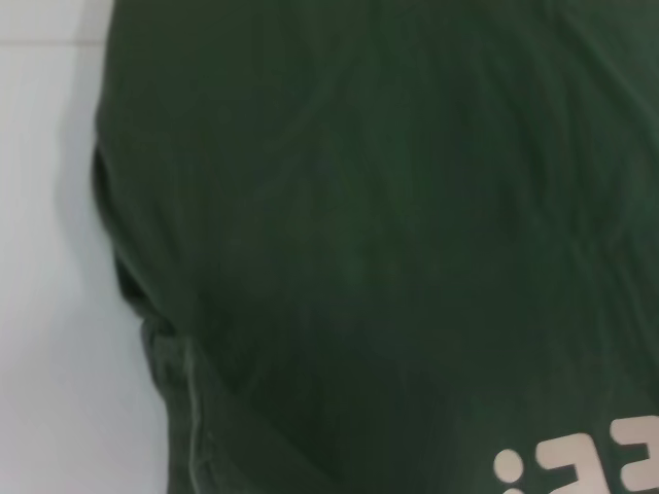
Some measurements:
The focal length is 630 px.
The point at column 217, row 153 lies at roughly 30 cm from the camera.
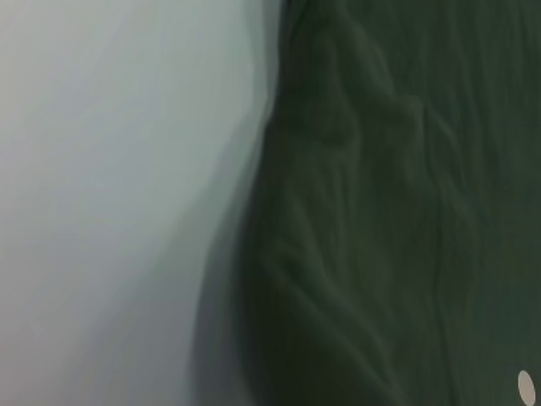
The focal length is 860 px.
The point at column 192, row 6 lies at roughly 24 cm from the camera.
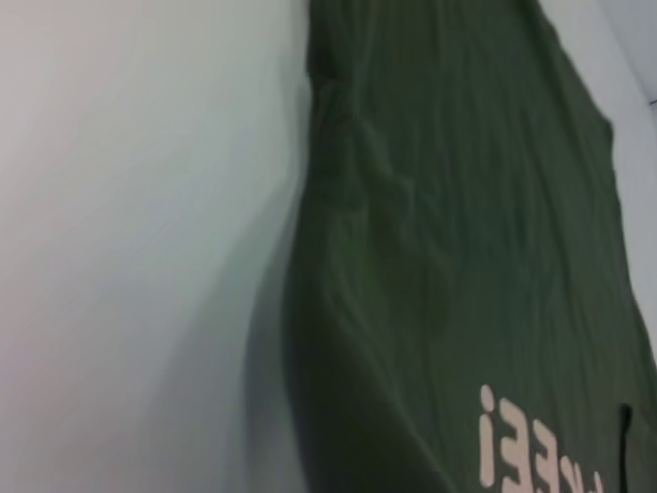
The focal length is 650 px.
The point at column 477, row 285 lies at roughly 36 cm from the camera.
